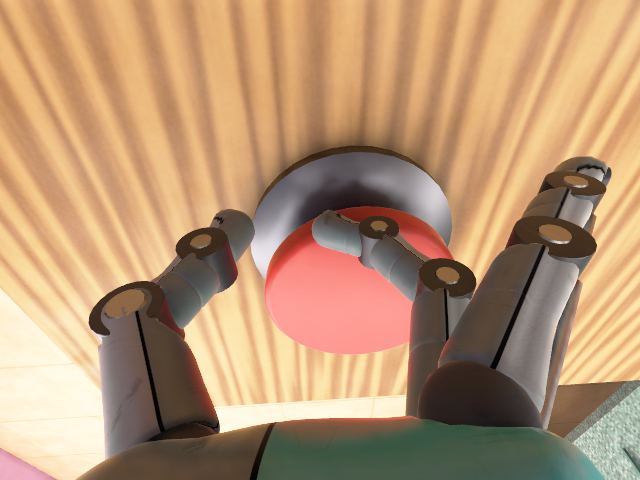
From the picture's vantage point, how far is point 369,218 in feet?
0.356

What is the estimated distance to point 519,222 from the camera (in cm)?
6.9

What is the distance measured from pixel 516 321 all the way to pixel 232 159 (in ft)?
0.444

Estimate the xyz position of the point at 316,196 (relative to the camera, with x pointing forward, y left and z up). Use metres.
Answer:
(0.150, 0.002, 0.021)

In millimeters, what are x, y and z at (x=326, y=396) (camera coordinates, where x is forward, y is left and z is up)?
(302, -6, -151)

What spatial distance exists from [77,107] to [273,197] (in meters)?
0.090

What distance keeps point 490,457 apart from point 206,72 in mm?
146

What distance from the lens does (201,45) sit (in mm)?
122

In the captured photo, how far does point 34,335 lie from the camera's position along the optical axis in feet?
4.864

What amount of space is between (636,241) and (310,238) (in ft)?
0.699

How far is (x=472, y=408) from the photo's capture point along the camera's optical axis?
0.040 metres

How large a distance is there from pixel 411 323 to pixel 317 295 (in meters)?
0.065

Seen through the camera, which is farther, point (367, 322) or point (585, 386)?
point (585, 386)

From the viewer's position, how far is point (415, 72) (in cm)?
13.1

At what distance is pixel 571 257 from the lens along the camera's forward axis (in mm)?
60

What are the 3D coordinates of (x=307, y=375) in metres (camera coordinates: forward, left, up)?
(0.277, 0.011, -0.120)

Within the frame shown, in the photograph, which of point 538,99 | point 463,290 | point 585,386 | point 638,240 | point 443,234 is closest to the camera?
point 463,290

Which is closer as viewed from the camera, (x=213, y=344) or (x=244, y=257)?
(x=244, y=257)

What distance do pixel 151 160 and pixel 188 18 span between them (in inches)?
2.51

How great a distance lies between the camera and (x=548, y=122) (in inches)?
5.76

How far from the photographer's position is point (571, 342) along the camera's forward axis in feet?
0.860

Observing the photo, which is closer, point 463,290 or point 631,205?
point 463,290

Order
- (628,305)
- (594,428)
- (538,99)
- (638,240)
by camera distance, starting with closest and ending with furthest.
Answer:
(538,99) → (638,240) → (628,305) → (594,428)
